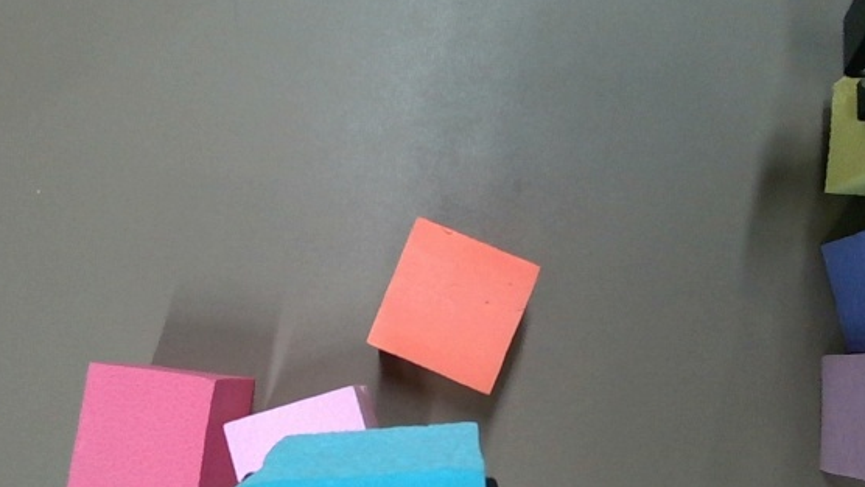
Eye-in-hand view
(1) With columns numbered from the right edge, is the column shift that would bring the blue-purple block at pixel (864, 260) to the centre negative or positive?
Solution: Positive.
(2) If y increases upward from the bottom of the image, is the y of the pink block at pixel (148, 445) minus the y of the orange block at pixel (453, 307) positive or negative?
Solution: Negative.
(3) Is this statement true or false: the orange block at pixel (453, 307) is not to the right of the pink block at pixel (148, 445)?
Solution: False.
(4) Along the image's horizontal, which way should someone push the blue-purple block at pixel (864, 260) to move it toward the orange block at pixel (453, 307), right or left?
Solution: Left.
